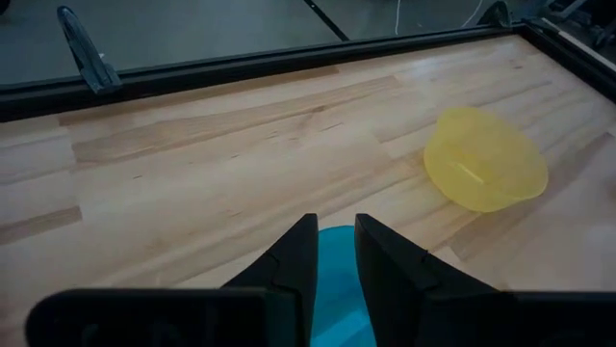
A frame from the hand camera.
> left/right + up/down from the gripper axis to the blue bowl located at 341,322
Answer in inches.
0.5 inches to the right, 4.6 inches down
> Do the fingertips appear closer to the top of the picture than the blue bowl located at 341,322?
yes
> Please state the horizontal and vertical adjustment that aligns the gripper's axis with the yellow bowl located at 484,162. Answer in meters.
0.194 meters to the right, 0.053 meters down
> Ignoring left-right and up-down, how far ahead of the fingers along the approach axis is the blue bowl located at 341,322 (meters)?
~0.074 meters
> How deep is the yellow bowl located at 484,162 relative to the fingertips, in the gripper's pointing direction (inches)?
~10.0 inches
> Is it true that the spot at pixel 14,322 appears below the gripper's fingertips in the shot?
yes
